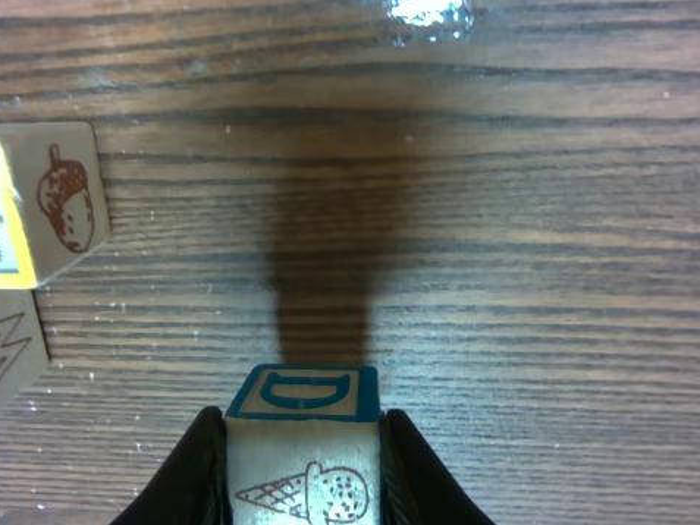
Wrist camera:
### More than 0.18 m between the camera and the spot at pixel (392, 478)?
Nope.

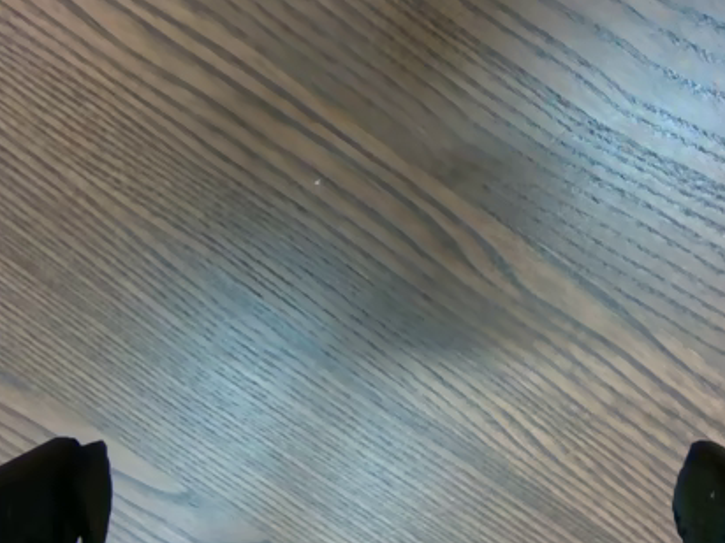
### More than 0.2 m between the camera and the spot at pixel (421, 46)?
Nope.

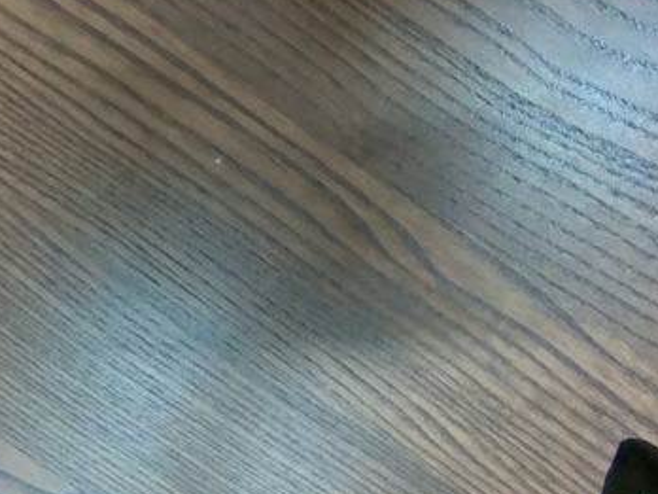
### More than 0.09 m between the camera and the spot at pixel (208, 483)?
Yep.

